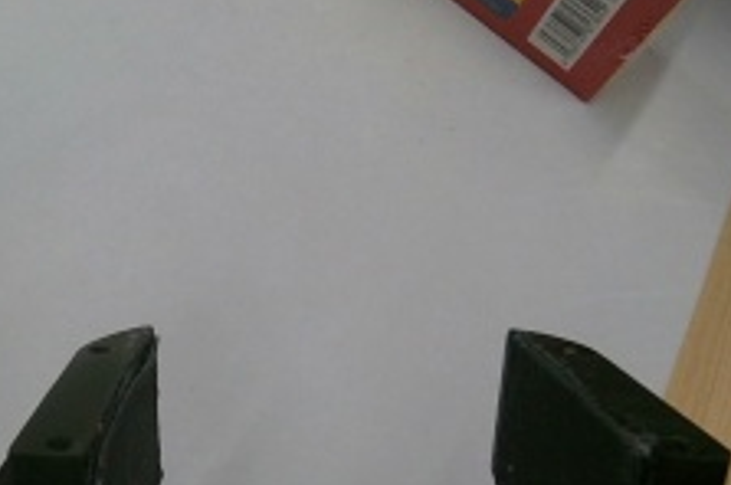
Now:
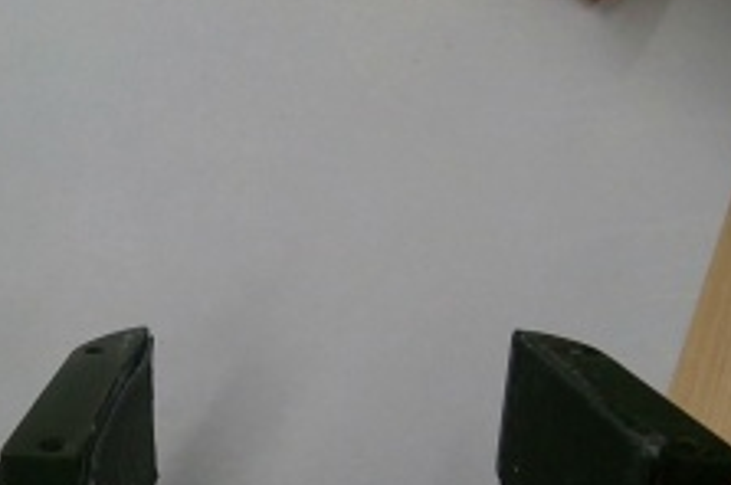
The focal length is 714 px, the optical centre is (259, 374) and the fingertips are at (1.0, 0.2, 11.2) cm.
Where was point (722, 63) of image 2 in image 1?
[697, 151]
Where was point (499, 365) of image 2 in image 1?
[494, 369]
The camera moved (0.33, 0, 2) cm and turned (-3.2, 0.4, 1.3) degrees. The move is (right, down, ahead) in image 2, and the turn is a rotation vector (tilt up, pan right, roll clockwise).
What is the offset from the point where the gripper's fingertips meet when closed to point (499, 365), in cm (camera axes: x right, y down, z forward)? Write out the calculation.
Same point in image 1: (494, 369)
Lens distortion: too large to triangulate
Estimated depth ≈ 17.7 cm
Right of the camera = (x - centre x) · depth / focal length = (499 - 259) · 17.7 / 714 = 5.9 cm
Down from the camera = (y - centre y) · depth / focal length = (365 - 374) · 17.7 / 714 = -0.2 cm
Offset = (right, down, depth) - fingertips = (5.9, -0.2, 17.7) - (1.0, 0.2, 11.2) = (4.9, -0.4, 6.5) cm
Would closing now pinch that exact spot? no
